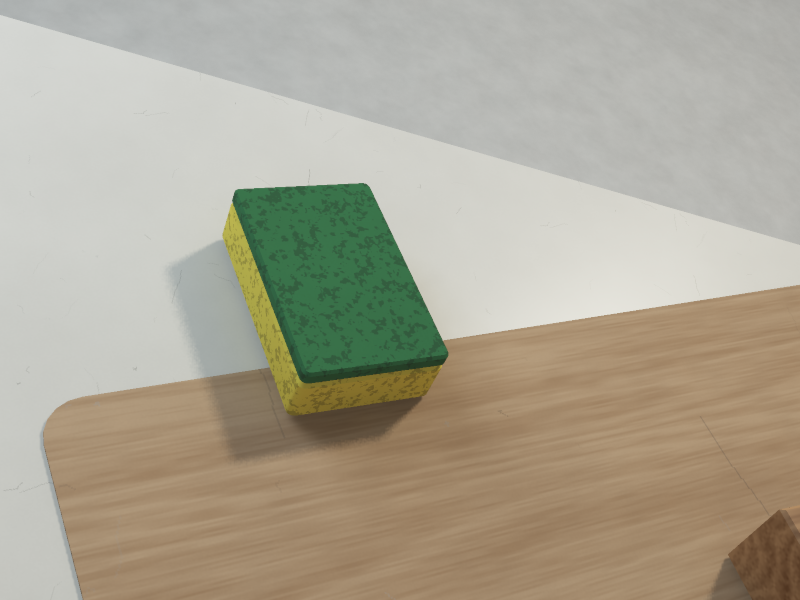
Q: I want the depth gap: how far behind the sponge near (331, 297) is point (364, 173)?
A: 9.1 cm
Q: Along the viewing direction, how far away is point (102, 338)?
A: 37.7 cm
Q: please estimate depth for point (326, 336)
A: 37.3 cm
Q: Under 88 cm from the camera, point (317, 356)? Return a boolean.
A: True
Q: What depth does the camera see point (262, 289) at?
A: 38.8 cm
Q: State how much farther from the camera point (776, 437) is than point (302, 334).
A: 7.9 cm
